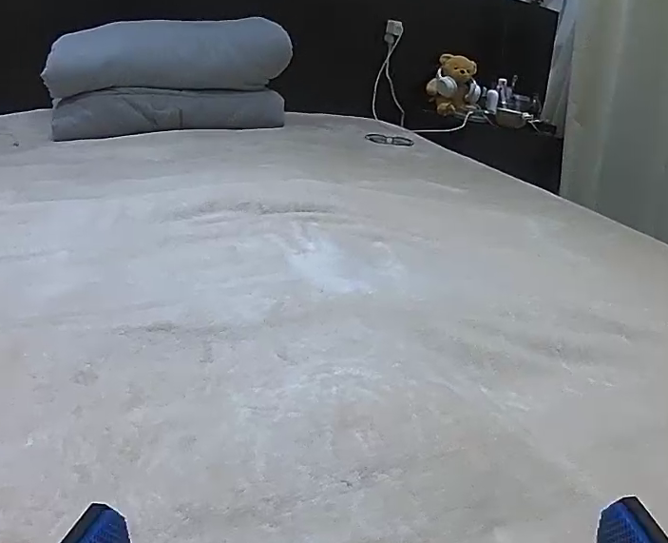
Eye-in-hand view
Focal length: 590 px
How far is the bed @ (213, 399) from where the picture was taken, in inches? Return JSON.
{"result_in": 15.2}
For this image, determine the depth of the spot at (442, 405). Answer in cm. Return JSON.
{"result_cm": 39.4}
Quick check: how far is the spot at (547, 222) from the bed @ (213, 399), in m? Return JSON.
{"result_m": 0.798}
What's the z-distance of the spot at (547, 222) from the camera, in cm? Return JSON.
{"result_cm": 100.9}
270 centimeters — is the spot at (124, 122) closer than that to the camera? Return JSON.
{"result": true}
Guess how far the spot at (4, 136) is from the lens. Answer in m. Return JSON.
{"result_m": 1.391}
